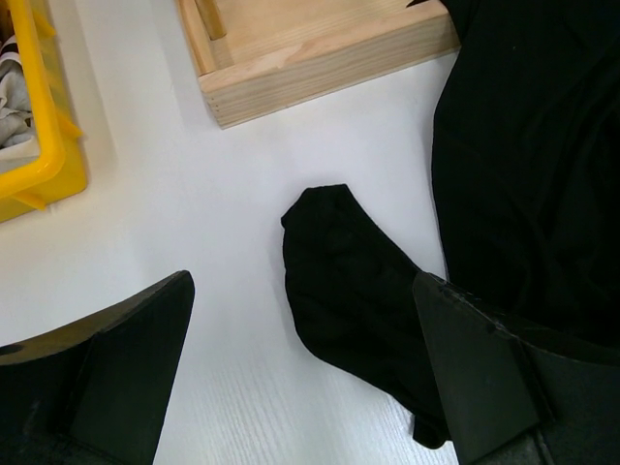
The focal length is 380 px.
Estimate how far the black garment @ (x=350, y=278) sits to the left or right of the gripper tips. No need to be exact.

3cm right

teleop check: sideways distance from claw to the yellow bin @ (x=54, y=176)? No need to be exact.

20cm left

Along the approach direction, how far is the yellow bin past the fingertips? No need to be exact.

14cm

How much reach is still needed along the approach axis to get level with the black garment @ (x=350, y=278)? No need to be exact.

8cm

